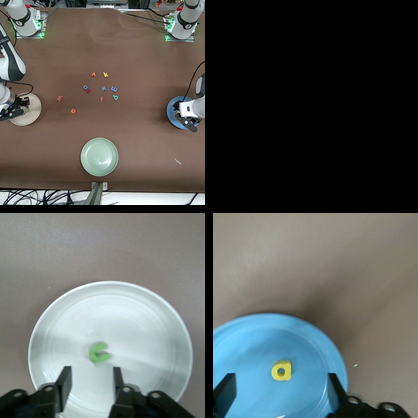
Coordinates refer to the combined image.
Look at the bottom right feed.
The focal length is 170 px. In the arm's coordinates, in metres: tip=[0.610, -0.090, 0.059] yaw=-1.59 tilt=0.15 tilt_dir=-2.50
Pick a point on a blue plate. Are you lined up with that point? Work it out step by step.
Blue plate: at (215, 351)
Where the gripper would land: (280, 351)
Gap right in the picture ≈ -0.078 m
Gap up in the picture ≈ 0.008 m
Picture right, in the arm's axes = (cos(yaw), sin(yaw)) = (cos(-1.59), sin(-1.59)) = (-0.019, -1.000)
Picture up, in the arm's axes = (-sin(yaw), cos(yaw)) = (1.000, -0.019)
Move = gap right * picture right + gap up * picture up = -0.078 * (-0.019, -1.000) + 0.008 * (1.000, -0.019) = (0.009, 0.078) m
Target = tip + move = (0.610, -0.090) + (0.009, 0.078) = (0.619, -0.012) m
Distance to move = sqrt(0.009^2 + 0.078^2) = 0.079 m
Lined up (within 0.02 m)? 0.079 >= 0.02, so no
